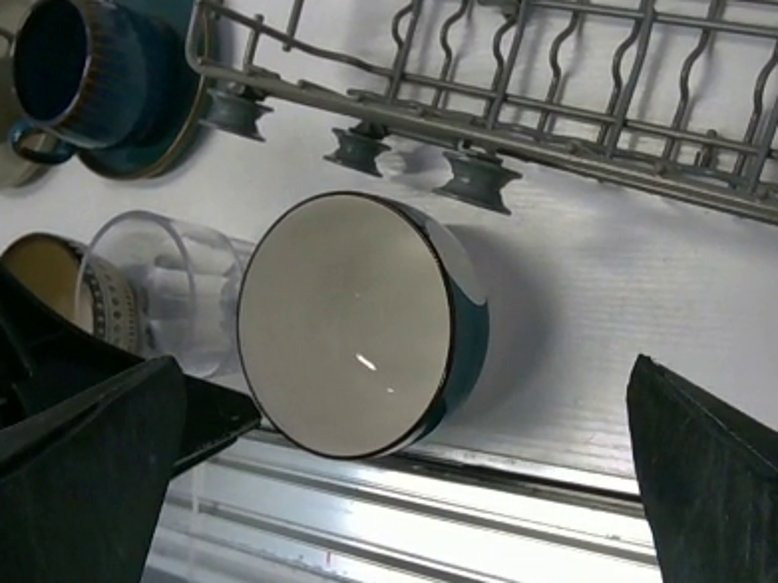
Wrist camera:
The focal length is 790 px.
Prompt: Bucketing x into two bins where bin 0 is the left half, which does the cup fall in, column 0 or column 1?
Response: column 0

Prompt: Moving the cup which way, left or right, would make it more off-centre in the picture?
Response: left

